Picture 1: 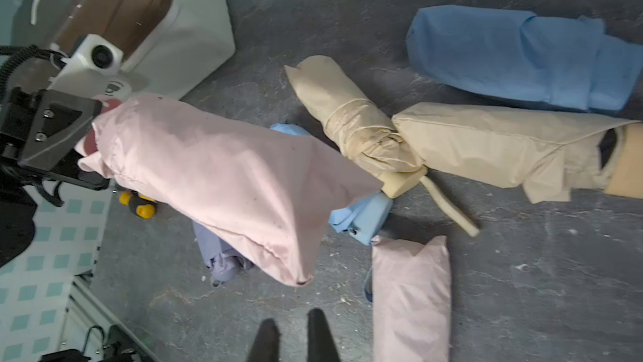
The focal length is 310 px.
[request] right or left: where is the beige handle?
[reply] Right.
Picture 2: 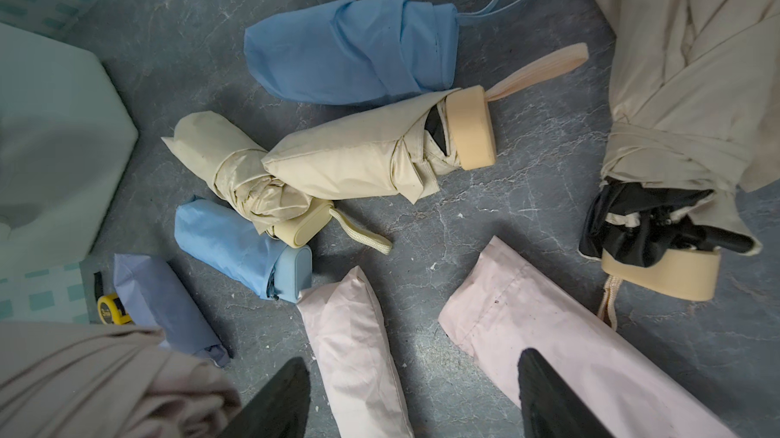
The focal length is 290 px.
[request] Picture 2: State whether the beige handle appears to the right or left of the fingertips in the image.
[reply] Right.
